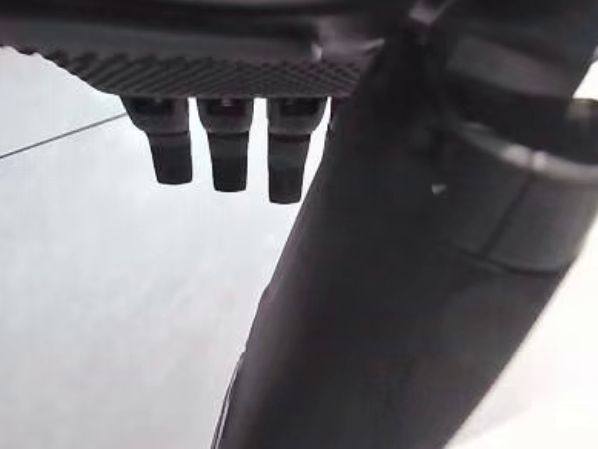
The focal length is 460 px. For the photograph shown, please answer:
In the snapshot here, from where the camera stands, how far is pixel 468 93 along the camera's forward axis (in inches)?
1.92

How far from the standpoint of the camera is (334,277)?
0.061 m

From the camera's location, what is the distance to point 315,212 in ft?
0.200

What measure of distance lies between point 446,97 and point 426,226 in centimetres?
1.5

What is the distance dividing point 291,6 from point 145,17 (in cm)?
1.4

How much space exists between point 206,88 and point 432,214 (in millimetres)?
39

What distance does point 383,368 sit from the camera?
2.56 inches

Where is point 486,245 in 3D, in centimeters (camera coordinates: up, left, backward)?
(-0.2, -2.2, -5.5)

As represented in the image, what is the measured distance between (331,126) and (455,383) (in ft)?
0.132

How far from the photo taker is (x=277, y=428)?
7.2 centimetres

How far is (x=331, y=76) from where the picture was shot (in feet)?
0.208

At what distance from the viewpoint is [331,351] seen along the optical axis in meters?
0.065

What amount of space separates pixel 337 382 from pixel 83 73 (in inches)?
2.15

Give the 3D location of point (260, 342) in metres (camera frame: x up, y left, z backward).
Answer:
(-0.019, 0.006, -0.073)

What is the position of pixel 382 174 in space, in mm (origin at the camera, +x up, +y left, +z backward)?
(6, -9, -54)

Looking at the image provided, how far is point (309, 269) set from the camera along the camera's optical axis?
63mm

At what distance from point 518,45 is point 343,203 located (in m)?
0.024

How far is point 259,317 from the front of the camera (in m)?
0.076
